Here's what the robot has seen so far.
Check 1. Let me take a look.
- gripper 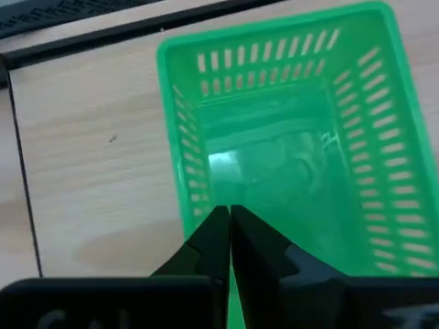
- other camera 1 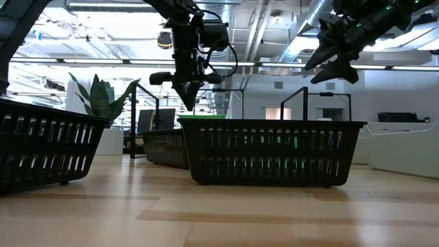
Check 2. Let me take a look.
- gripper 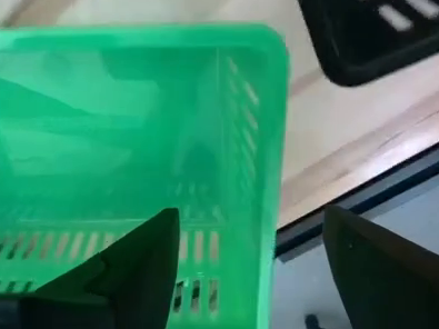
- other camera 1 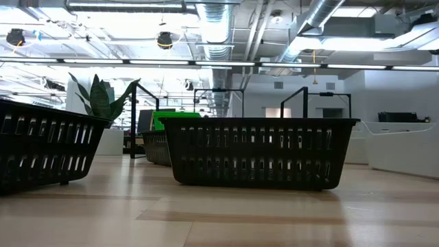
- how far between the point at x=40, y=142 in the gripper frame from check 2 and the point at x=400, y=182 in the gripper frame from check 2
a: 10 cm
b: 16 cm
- b
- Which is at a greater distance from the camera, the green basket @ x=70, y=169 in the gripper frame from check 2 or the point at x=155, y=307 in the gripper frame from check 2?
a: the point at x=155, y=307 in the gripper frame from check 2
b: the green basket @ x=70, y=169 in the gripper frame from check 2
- b
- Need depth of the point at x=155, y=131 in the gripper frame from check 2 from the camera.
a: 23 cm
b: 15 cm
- b
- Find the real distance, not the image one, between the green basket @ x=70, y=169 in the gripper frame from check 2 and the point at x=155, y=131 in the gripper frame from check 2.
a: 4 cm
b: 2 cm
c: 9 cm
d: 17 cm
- a
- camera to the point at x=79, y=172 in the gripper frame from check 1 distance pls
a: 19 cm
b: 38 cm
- a
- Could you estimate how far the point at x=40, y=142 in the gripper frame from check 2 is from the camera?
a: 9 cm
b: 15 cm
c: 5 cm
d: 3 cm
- b
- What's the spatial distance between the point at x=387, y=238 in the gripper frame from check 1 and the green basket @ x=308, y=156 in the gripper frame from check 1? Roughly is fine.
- 7 cm.
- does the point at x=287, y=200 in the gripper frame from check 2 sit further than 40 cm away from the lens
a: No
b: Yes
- a
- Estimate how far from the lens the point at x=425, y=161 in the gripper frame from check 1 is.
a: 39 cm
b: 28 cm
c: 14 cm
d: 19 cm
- c
